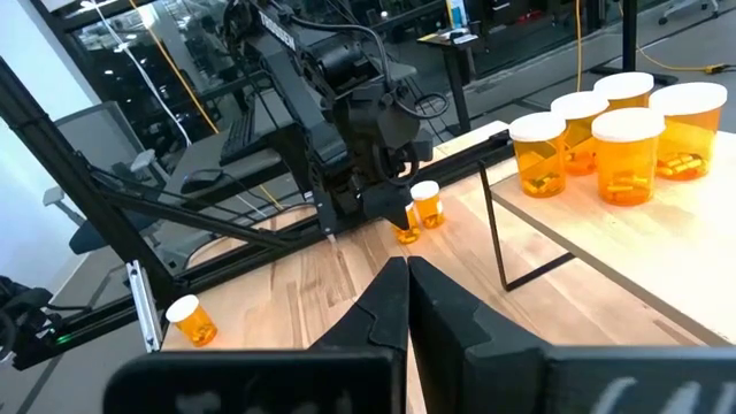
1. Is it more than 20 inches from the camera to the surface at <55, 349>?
yes
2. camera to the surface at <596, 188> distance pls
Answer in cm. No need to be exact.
approx. 32 centimeters
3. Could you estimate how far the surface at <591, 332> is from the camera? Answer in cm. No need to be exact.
approx. 37 centimeters
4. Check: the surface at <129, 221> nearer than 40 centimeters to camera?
no
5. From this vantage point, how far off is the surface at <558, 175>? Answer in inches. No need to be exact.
approx. 13 inches
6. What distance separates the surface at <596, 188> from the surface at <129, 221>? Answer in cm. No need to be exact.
approx. 66 centimeters
